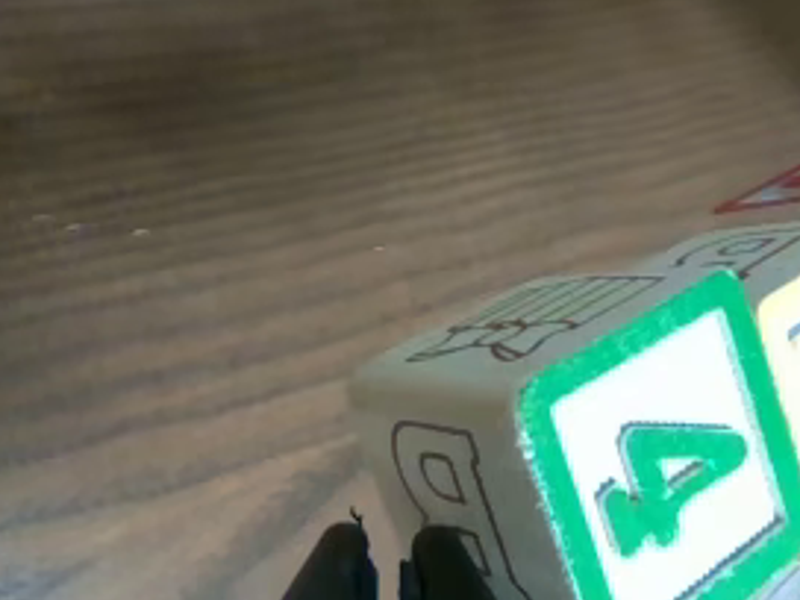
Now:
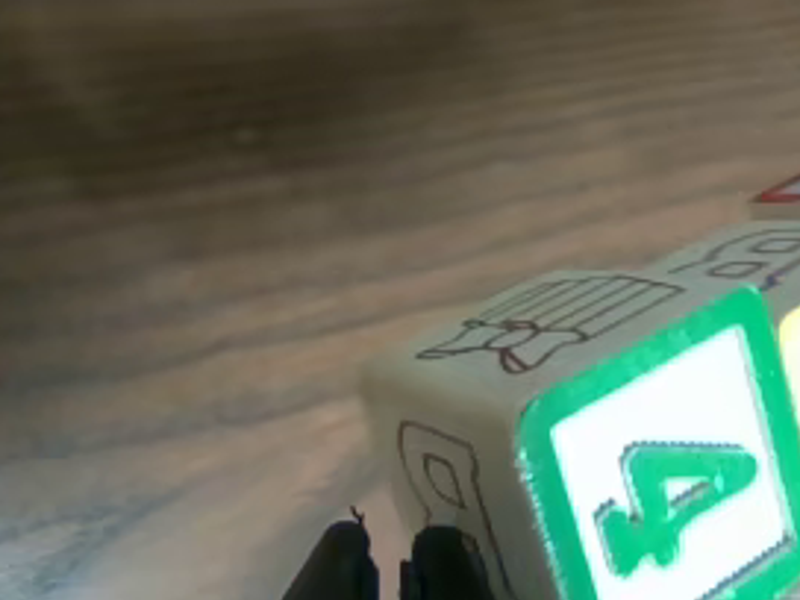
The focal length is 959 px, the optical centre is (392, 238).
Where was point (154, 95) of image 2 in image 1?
[52, 205]
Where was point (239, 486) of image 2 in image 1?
[143, 557]
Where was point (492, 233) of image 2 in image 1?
[377, 311]
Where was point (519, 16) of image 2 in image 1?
[394, 113]
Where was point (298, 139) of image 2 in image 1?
[189, 236]
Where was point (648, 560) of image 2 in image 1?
moved
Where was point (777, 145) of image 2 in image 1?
[649, 214]
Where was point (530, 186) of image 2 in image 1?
[412, 266]
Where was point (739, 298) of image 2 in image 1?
moved
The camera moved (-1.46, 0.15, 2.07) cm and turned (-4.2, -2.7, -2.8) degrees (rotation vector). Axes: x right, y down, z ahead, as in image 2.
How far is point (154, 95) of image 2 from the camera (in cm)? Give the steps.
Match in image 1: (52, 205)
Lens distortion: small
Without the rotation = (52, 205) rotated by (4.2, 2.7, 2.8) degrees = (104, 120)
Parallax in x = 104 − 154 = -50 px
Pixels from centre = 104 − 392 = -288 px
Depth = (focal length × move right − pixels from centre × move ahead) / parallax = (959 × (-1.46) − (-288) × 2.07) / (-50) = (-1400.14 − (-596.16)) / (-50) = -803.98 / (-50) = 16.1 cm
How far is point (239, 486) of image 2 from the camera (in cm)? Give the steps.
Match in image 1: (143, 557)
Lens distortion: small
Without the rotation = (143, 557) rotated by (4.2, 2.7, 2.8) degrees = (182, 467)
Parallax in x = 182 − 239 = -57 px
Pixels from centre = 182 − 392 = -210 px
Depth = (focal length × move right − pixels from centre × move ahead) / parallax = (959 × (-1.46) − (-210) × 2.07) / (-57) = (-1400.14 − (-434.7)) / (-57) = -965.44 / (-57) = 16.9 cm
